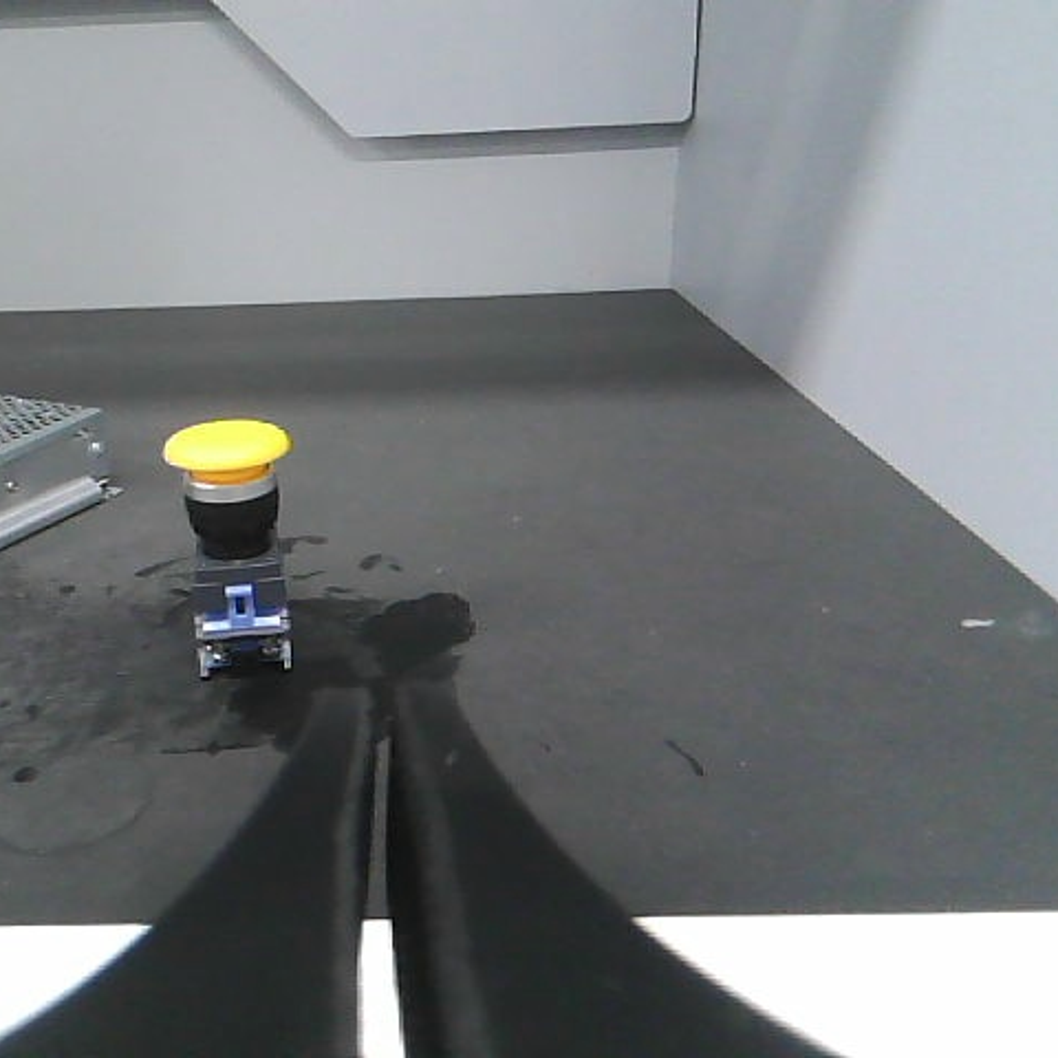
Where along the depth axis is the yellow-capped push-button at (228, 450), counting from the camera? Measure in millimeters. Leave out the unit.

333

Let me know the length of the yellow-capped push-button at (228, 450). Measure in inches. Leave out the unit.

1.5

